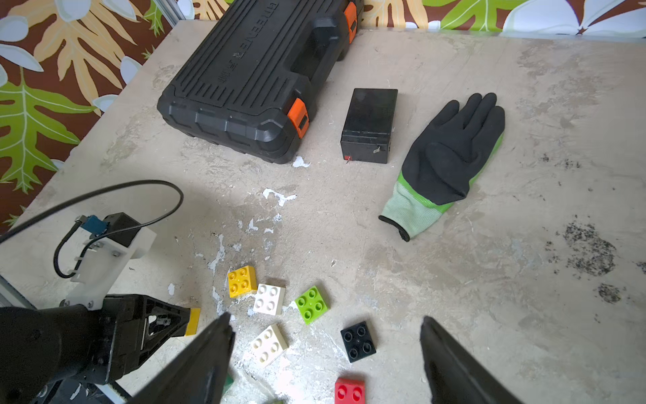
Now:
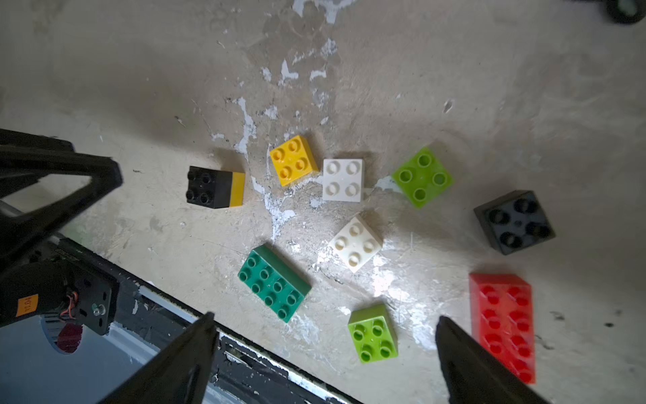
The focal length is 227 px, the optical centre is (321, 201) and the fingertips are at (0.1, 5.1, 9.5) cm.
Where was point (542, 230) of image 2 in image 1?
[369, 348]
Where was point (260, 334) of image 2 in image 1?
out of view
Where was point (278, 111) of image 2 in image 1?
[241, 247]
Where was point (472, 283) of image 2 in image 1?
[336, 385]
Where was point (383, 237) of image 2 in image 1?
[289, 343]
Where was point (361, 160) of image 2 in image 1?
[280, 287]
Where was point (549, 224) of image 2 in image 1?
[373, 344]
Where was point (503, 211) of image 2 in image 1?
[351, 332]
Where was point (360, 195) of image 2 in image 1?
[275, 310]
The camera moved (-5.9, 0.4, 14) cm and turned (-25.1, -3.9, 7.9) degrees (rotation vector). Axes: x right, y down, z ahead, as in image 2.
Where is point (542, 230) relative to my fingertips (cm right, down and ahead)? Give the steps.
In image 1: (369, 348)
Lens distortion: small
Without the rotation = (369, 348) rotated by (25.1, 3.9, -7.9) degrees = (388, 226)
Parallax in x = 388 - 542 = -154 px
Pixels from centre = 388 - 321 = 67 px
Depth = (focal length * move right - pixels from centre * move ahead) / parallax = (227 * (-5.9) - 67 * 14) / (-154) = (-1339.3 - 938) / (-154) = -2277.3 / (-154) = 14.8 cm
Right of the camera = (x - centre x) * depth / focal length = (542 - 321) * 14.8 / 227 = 14.4 cm
Down from the camera = (y - centre y) * depth / focal length = (230 - 201) * 14.8 / 227 = 1.9 cm
Offset = (right, down, depth) - fingertips = (14.4, 1.9, 14.8) - (0.1, 5.1, 9.5) = (14.3, -3.2, 5.3) cm
Between the fingers? no
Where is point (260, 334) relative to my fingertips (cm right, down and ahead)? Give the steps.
In image 1: out of view, so can't triangulate
Depth: about 23.8 cm
Right of the camera: about -6.4 cm
Down from the camera: about 13.1 cm
Offset = (right, down, depth) - fingertips = (-6.4, 13.1, 23.8) - (0.1, 5.1, 9.5) = (-6.5, 8.0, 14.3) cm
Between the fingers? no
